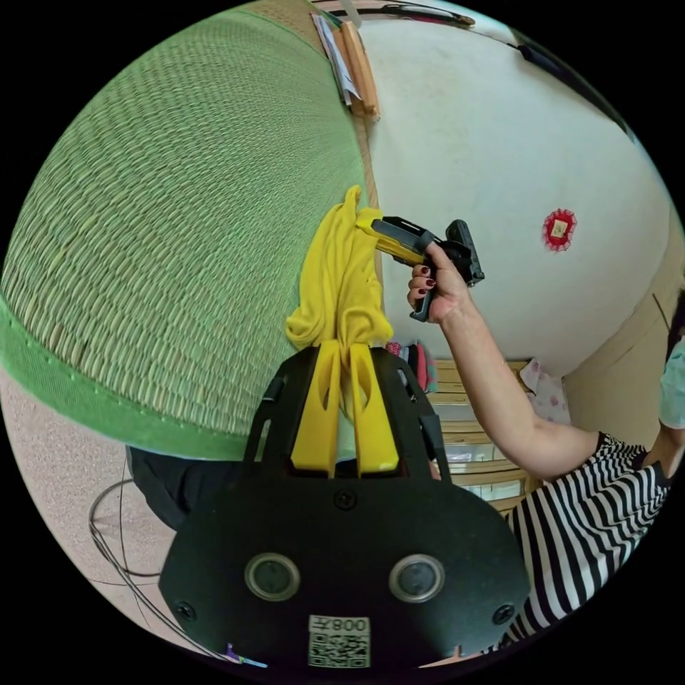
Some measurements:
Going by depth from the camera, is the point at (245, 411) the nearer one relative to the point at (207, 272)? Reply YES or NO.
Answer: NO
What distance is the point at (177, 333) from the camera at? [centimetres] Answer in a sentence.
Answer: The distance from the camera to the point at (177, 333) is 7.8 cm.
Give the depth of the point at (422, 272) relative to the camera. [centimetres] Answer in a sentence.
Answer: Relative to the camera, the point at (422, 272) sits at a depth of 28.1 cm.
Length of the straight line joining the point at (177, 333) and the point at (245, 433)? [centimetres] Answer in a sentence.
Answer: The Euclidean distance from the point at (177, 333) to the point at (245, 433) measures 8.1 cm.
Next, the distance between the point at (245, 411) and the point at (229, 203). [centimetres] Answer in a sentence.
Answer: The real-world distance between the point at (245, 411) and the point at (229, 203) is approximately 14.4 cm.
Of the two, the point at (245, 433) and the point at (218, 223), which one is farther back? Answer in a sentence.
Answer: Of the point at (245, 433) and the point at (218, 223), the camera is farther from the point at (245, 433).
